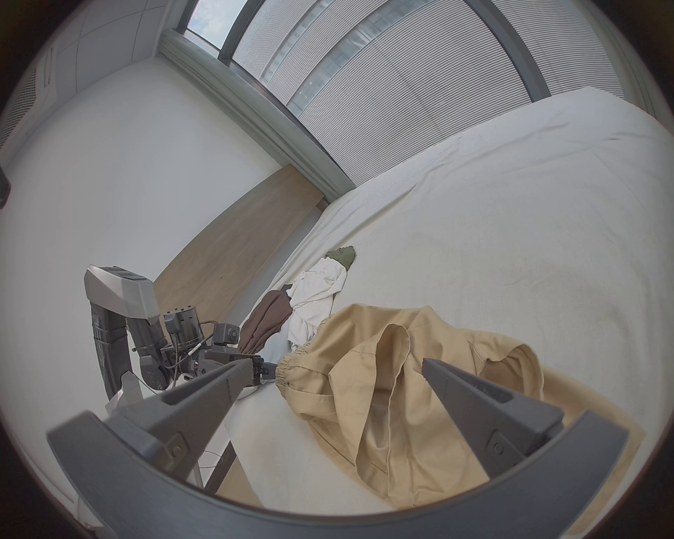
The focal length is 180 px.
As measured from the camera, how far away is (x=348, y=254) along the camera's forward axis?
52.1 centimetres

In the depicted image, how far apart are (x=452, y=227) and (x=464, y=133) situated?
73.6cm

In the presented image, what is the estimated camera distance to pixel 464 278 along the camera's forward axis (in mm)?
236

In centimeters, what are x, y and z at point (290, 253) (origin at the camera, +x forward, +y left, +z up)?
(116.7, 29.9, 11.1)

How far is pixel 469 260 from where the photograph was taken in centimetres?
24.7

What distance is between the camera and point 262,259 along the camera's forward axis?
1.02 meters

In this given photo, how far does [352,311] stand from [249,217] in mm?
1013

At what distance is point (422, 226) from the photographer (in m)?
0.40

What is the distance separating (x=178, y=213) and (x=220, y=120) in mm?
882

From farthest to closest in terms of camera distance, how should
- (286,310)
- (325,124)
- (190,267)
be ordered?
(325,124)
(190,267)
(286,310)

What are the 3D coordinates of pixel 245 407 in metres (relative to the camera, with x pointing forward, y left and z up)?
(0.376, 0.238, -0.359)

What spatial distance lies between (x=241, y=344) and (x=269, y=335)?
0.532 ft

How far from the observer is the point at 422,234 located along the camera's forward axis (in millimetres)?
376

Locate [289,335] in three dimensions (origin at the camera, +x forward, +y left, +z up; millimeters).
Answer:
(429, 117, -162)

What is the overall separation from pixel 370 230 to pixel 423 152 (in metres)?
0.63

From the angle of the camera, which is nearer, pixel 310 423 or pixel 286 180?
pixel 310 423

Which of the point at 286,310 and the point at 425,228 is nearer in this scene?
the point at 425,228

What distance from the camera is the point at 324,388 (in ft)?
0.66

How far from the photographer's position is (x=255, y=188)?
3.527 feet

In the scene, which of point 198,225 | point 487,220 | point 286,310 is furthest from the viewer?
point 198,225

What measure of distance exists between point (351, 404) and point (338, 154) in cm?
146.9

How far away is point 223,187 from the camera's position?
1.00 meters

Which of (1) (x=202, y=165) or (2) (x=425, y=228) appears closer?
(2) (x=425, y=228)
